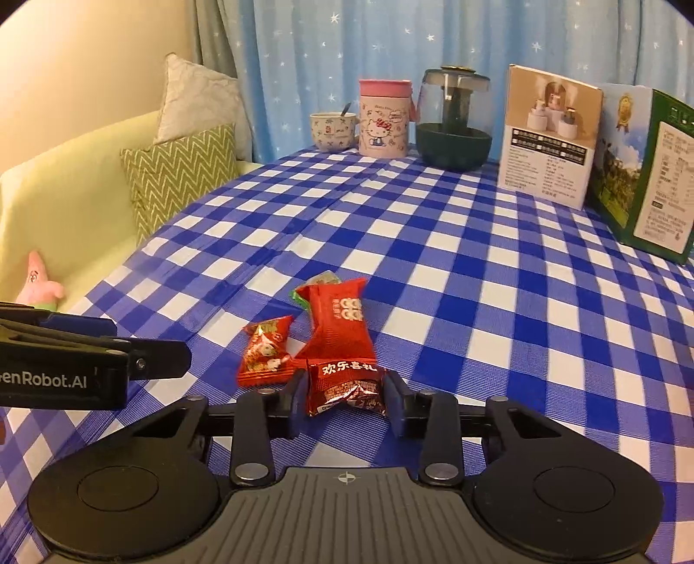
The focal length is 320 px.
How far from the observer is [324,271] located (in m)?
0.232

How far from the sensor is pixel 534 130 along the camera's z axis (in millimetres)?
331

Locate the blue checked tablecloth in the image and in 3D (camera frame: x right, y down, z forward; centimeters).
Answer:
[476,268], at (10.6, -2.6, 24.9)

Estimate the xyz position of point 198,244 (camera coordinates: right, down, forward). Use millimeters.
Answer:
(-149, -57, 300)

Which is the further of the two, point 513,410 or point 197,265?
point 197,265

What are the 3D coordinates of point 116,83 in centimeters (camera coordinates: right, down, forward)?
(-89.5, -84.9, 81.0)

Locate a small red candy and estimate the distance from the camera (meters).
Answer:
(264, 352), 0.174 meters

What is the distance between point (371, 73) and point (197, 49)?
3.049 feet

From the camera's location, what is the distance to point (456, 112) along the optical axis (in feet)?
1.365

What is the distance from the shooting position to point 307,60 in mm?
832

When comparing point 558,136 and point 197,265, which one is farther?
point 558,136

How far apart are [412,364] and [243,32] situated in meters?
1.302

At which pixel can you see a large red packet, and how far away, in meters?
(343, 329), 0.180 meters

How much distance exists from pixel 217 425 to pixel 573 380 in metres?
0.194

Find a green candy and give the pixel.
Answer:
(318, 279)

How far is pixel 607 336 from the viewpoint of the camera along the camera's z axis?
0.183 meters

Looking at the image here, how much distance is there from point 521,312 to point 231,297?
8.39 inches

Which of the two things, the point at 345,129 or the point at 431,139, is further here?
the point at 345,129

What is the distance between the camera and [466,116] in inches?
16.37

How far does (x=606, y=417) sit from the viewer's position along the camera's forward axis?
13.7cm

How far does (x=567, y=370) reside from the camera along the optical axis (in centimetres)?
16.7
